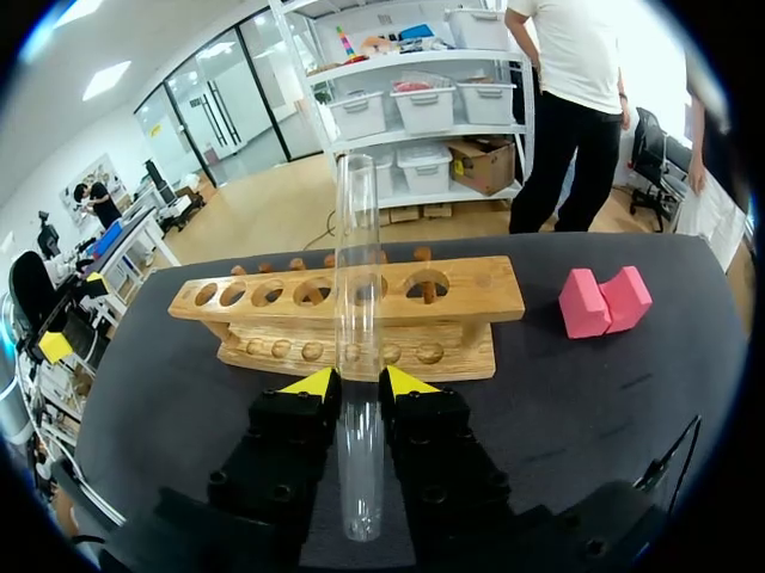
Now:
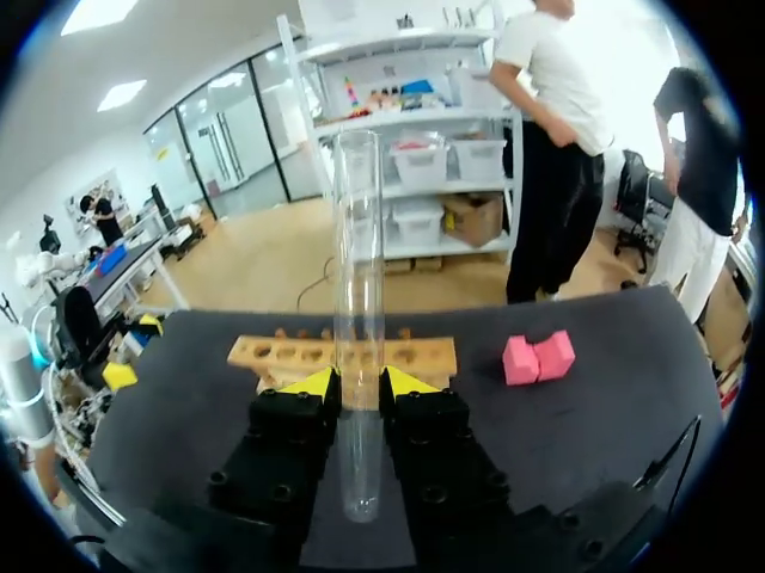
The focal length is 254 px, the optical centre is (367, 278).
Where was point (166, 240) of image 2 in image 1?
[166, 212]
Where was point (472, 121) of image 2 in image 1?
[478, 64]
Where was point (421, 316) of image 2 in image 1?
[440, 246]
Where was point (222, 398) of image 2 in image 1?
[185, 368]
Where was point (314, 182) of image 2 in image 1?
[314, 140]
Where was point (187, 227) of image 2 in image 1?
[185, 197]
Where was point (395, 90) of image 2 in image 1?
[392, 36]
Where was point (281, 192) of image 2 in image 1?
[280, 153]
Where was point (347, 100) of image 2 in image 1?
[341, 49]
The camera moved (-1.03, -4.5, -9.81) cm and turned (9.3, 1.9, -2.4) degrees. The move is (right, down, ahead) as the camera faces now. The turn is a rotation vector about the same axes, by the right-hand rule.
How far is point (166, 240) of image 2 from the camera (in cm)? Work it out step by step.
Match in image 1: (166, 212)
Lens distortion: too large to triangulate
Depth by eye ≈ 283.3 cm
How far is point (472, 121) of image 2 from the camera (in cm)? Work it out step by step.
Match in image 1: (478, 64)
Lens distortion: too large to triangulate
Depth by eye ≈ 140.0 cm
